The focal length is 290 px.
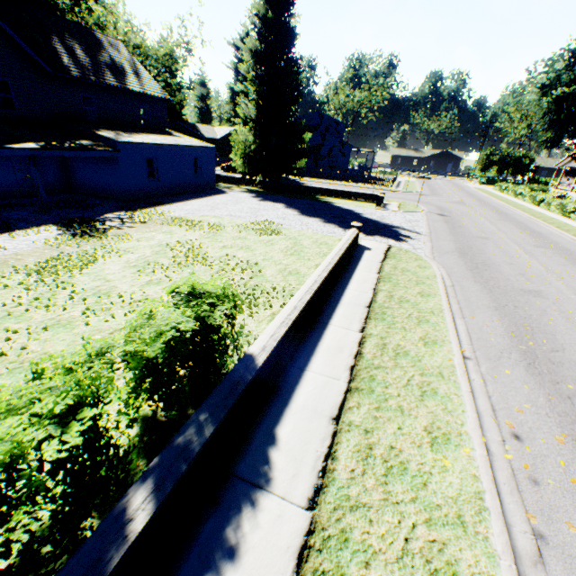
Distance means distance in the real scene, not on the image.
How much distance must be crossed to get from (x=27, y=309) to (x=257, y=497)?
6815mm

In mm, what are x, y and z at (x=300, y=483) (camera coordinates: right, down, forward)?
(152, 2448, 3602)

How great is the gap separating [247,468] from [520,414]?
4770 mm

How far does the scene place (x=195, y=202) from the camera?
1997 centimetres

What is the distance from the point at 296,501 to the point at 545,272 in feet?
46.1

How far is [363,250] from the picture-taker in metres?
12.5

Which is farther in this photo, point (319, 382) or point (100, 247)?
point (100, 247)

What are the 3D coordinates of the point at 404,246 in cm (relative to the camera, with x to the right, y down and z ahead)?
(560, -201, 1383)

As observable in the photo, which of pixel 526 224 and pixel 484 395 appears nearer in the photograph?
pixel 484 395

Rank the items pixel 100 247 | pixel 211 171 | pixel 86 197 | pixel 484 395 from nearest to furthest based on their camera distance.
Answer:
1. pixel 484 395
2. pixel 100 247
3. pixel 86 197
4. pixel 211 171

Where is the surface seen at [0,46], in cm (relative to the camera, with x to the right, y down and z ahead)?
(-1527, -1283, 1529)

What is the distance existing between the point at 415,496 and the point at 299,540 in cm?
154

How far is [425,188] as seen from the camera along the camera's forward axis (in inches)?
1682

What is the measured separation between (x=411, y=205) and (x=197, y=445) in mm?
26824

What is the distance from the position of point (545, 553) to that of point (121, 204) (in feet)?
68.5

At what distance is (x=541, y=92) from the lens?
2819 cm

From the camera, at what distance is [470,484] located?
374 cm

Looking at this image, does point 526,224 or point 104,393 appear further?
point 526,224

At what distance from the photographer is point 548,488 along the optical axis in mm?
3896

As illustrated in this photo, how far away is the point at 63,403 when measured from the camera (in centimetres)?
242

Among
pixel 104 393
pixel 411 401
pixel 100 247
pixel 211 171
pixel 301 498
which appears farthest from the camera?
pixel 211 171

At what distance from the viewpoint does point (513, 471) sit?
4.08 meters

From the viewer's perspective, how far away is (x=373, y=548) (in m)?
3.06
